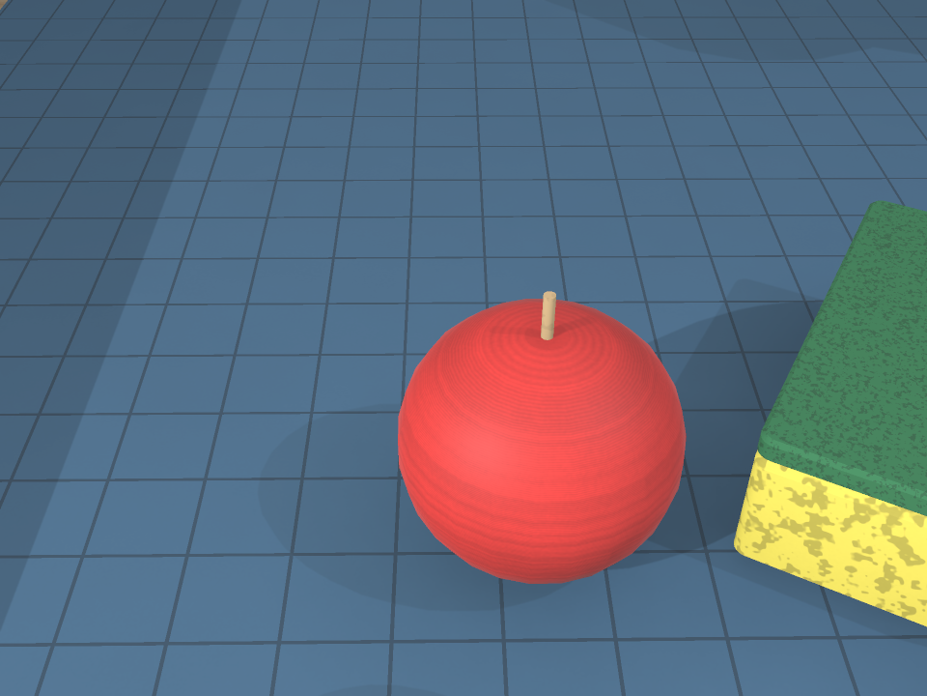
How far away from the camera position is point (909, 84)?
42.9 centimetres

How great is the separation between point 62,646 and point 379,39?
312mm

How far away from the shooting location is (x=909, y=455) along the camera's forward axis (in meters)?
0.215

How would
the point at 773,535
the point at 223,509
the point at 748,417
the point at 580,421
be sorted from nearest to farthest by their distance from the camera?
the point at 580,421
the point at 773,535
the point at 223,509
the point at 748,417

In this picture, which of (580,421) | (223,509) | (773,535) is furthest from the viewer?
(223,509)

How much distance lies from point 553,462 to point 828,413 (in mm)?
65

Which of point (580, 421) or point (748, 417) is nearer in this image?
point (580, 421)

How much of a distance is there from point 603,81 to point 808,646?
0.267 m

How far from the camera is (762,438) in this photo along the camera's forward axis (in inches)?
8.68

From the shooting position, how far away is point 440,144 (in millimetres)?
390

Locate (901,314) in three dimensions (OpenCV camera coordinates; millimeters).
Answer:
(103, -8, 251)

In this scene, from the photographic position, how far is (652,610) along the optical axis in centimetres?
23.1

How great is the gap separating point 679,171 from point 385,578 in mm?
201

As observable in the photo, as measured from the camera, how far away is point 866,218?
0.930 feet

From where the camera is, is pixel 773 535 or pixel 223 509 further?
pixel 223 509

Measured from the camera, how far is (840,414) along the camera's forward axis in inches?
8.85

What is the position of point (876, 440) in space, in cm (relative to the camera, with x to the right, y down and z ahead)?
(8.4, 1.9, 21.9)

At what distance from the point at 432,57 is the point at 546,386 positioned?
27.6 centimetres

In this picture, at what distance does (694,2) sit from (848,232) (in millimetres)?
193

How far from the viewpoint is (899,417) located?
22.4 centimetres

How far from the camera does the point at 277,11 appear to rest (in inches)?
19.10

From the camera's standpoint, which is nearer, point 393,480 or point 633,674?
point 633,674

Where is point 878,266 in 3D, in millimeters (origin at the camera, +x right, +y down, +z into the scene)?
(103, -20, 267)
